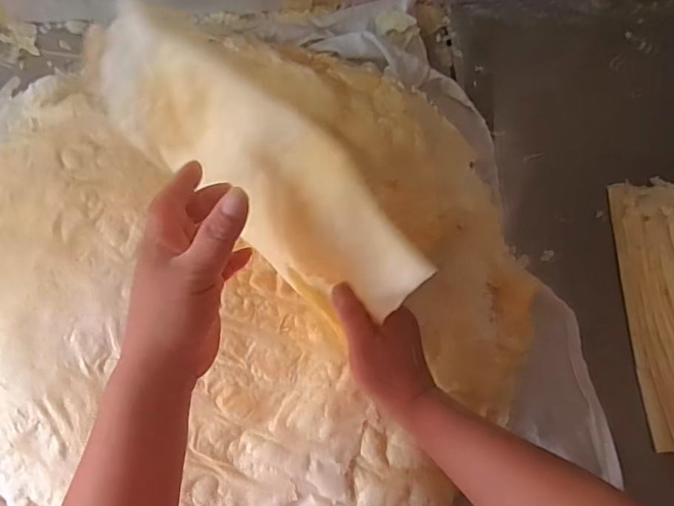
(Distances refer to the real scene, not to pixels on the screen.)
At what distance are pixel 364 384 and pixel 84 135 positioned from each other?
1.375 feet

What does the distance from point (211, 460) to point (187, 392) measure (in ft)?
0.635

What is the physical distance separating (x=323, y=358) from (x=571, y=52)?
1.788 ft

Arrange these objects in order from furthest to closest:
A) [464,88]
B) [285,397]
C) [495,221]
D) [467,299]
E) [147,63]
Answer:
[464,88]
[495,221]
[467,299]
[285,397]
[147,63]

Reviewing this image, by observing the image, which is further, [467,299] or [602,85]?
[602,85]

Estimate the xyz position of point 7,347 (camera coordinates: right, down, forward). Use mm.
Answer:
(-352, 102, 503)

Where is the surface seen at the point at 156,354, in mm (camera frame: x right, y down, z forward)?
(-110, 63, 289)

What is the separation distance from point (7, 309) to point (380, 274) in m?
0.412

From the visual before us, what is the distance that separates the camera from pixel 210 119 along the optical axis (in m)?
0.411

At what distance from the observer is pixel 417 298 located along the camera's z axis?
51.0 cm

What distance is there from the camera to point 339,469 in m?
0.457

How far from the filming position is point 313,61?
2.082 feet

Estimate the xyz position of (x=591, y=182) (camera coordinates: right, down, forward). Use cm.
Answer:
(31.9, -8.2, 65.2)

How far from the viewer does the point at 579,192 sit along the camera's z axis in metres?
0.654

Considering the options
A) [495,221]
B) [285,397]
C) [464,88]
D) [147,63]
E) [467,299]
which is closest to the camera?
[147,63]

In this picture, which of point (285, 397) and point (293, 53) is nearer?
point (285, 397)

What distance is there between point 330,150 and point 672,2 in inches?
25.93

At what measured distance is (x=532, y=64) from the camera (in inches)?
28.04

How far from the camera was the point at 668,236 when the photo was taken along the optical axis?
599 millimetres

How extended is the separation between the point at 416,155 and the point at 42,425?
0.498 meters

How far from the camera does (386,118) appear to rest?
0.603 m

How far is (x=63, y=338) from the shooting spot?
49.6 centimetres

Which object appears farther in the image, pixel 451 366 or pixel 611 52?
pixel 611 52
